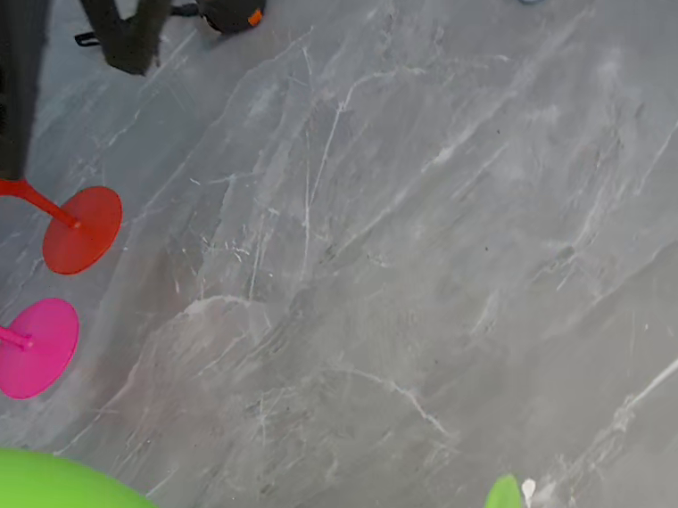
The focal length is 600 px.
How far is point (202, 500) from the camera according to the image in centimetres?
37.2

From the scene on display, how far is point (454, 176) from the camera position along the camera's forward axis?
0.399 meters

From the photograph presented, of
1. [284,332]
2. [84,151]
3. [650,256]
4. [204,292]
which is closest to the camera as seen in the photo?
[650,256]

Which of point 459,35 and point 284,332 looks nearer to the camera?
point 284,332

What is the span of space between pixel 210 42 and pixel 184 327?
255 mm

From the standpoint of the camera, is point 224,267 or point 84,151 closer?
point 224,267

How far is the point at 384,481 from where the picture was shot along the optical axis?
1.064ft

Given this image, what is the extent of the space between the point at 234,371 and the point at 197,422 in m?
0.038

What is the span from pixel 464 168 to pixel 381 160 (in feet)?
0.207

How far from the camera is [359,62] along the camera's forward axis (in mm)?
489

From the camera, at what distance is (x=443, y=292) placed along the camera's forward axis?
36.3cm

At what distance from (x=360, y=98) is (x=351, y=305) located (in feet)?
0.524

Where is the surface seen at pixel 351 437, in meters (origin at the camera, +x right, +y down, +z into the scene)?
(0.008, 0.100, 0.346)

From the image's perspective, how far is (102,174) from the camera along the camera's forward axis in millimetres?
562

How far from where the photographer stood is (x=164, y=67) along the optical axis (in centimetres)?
59.3

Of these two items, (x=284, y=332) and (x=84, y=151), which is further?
(x=84, y=151)

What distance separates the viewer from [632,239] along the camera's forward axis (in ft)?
1.057

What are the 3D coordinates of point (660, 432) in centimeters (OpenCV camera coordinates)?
(16.0, 8.3, 26.8)

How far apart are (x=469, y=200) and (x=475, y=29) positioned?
136 mm

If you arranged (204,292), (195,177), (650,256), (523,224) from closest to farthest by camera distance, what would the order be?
(650,256), (523,224), (204,292), (195,177)

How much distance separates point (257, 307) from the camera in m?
0.422

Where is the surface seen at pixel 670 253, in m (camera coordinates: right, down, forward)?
(0.184, -0.002, 0.308)

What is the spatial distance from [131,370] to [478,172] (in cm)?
26.9
